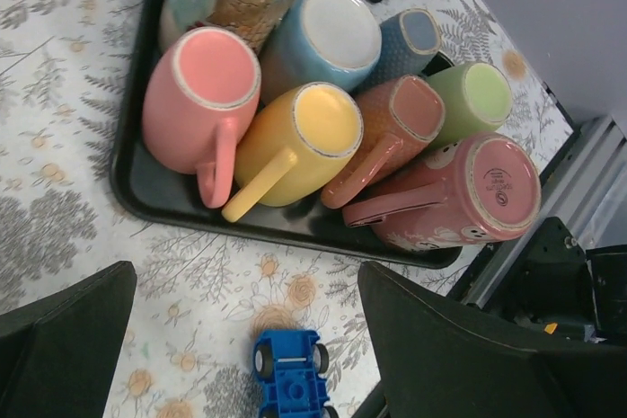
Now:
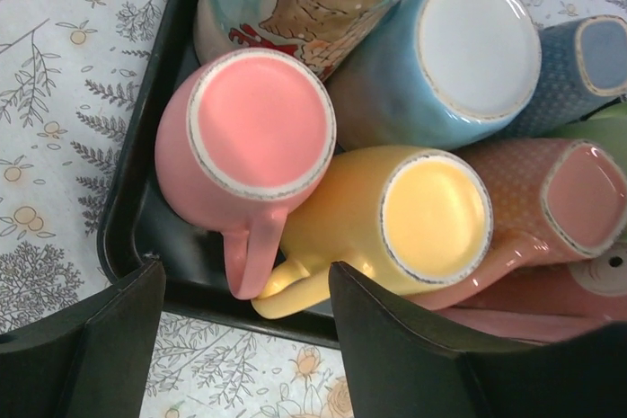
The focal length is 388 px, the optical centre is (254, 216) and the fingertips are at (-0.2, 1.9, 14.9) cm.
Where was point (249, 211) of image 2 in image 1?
[215, 120]
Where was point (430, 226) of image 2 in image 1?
[325, 124]
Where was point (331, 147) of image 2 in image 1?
[259, 80]
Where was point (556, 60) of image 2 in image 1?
[392, 36]
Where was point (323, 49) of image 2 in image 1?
[247, 33]
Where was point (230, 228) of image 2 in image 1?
[201, 157]
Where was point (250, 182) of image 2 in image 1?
[213, 100]
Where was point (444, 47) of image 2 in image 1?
[320, 27]
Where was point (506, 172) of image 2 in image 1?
[371, 100]
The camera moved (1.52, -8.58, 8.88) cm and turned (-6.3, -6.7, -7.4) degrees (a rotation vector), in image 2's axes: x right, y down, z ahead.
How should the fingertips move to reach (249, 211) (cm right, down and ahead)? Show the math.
Same point in image 1: (215, 120)
Lens distortion: small
Without the rotation = (215, 120) rotated by (6.3, 6.7, 7.4) degrees = (276, 72)
Shift in y = 72 − 211 = -139 px
Pixels from centre = 72 − 216 = -144 px
Depth = (focal length × move down − pixels from centre × move ahead) ÷ shift = (388 × (-8.58) − (-144) × 8.88) ÷ (-139) = (-3329.04 − (-1278.72)) ÷ (-139) = -2050.32 ÷ (-139) = 14.8 cm
Right of the camera = (x − centre x) × depth ÷ focal length = (249 − 254) × 14.8 ÷ 388 = -0.2 cm
Down from the camera = (y − centre y) × depth ÷ focal length = (211 − 216) × 14.8 ÷ 388 = -0.2 cm
From the fingertips = (right, down, depth) − fingertips = (-0.2, -0.2, 14.8) − (-0.2, 1.9, 14.9) = (0.0, -2.1, -0.1) cm
Is that point where the fingertips would close? maybe
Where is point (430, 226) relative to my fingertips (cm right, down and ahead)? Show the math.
Same point in image 1: (325, 124)
Lens distortion: small
Without the rotation = (325, 124) rotated by (6.3, 6.7, 7.4) degrees = (391, 88)
Shift in y = 88 − 226 = -138 px
Pixels from centre = 88 − 216 = -128 px
Depth = (focal length × move down − pixels from centre × move ahead) ÷ shift = (388 × (-8.58) − (-128) × 8.88) ÷ (-138) = (-3329.04 − (-1136.64)) ÷ (-138) = -2192.4 ÷ (-138) = 15.9 cm
Right of the camera = (x − centre x) × depth ÷ focal length = (430 − 254) × 15.9 ÷ 388 = 7.2 cm
Down from the camera = (y − centre y) × depth ÷ focal length = (226 − 216) × 15.9 ÷ 388 = 0.4 cm
From the fingertips = (right, down, depth) − fingertips = (7.2, 0.4, 15.9) − (-0.2, 1.9, 14.9) = (7.4, -1.5, 1.0) cm
Is that point where the fingertips would close? no
